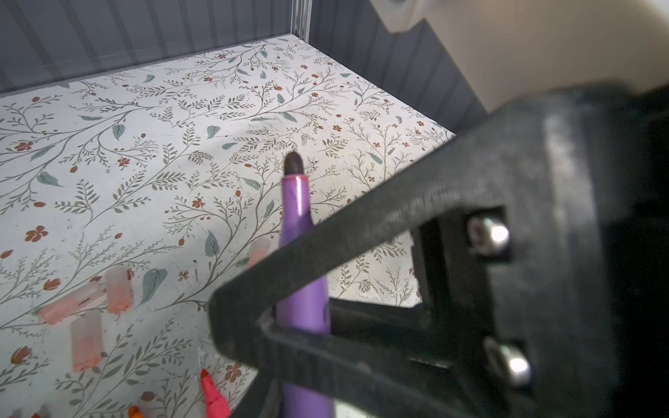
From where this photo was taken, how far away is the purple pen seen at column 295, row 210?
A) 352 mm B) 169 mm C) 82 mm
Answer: C
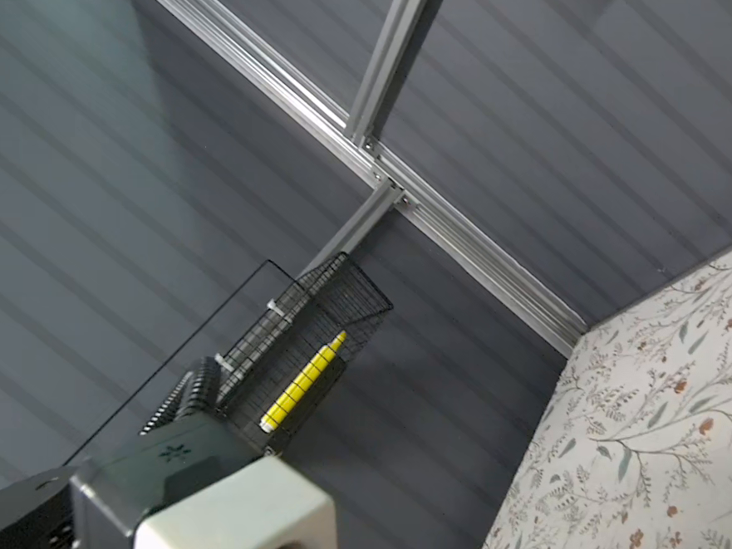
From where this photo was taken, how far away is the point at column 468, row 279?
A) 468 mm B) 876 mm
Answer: B
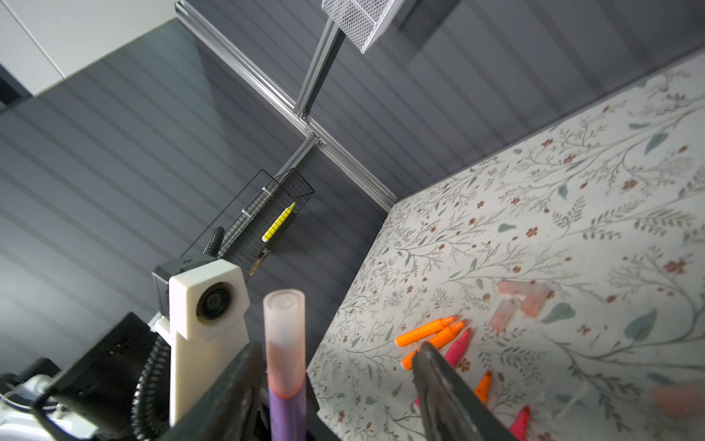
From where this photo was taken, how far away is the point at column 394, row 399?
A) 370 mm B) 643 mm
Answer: A
